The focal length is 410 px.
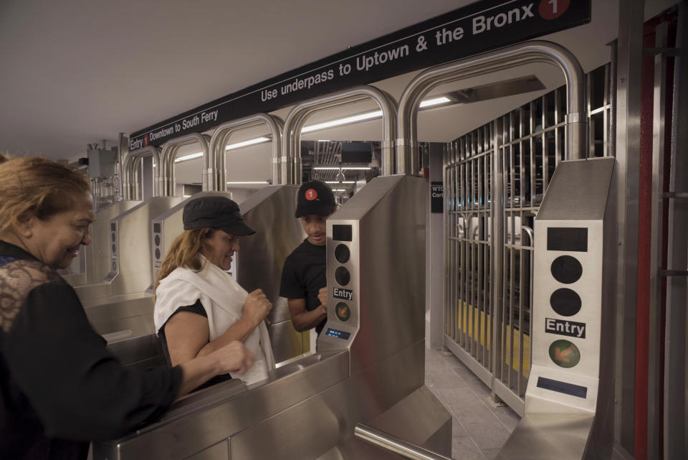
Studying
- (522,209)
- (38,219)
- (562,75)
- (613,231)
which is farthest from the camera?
(522,209)

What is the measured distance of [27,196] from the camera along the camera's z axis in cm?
77

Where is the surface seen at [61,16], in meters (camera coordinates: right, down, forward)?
(-1.32, -1.00, 1.90)

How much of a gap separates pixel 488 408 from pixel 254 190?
1068cm

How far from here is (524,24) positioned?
1.68 m

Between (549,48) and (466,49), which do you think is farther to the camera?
(466,49)

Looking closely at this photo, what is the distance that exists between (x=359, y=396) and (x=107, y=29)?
2112mm

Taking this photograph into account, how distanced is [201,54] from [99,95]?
4.27ft

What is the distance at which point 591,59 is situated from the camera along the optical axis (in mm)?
2295

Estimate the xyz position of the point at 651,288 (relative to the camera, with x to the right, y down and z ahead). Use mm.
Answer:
(1376, 260, 1825)

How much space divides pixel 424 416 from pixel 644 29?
2.05m

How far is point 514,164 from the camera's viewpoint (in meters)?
3.37

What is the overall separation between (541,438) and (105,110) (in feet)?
12.9

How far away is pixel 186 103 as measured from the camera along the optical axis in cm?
338

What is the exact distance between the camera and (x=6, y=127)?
14.1ft

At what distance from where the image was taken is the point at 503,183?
11.4 feet

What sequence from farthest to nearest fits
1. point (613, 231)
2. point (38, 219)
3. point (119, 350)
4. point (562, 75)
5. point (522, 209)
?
point (522, 209) > point (562, 75) > point (119, 350) > point (613, 231) > point (38, 219)

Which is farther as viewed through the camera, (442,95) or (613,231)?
(442,95)

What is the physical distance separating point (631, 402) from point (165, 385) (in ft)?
6.18

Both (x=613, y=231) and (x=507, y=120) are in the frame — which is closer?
(x=613, y=231)

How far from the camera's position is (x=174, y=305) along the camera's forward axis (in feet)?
4.10

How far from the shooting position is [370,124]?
142 inches

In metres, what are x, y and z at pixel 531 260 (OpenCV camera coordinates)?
(1.40, 0.23, 3.05)
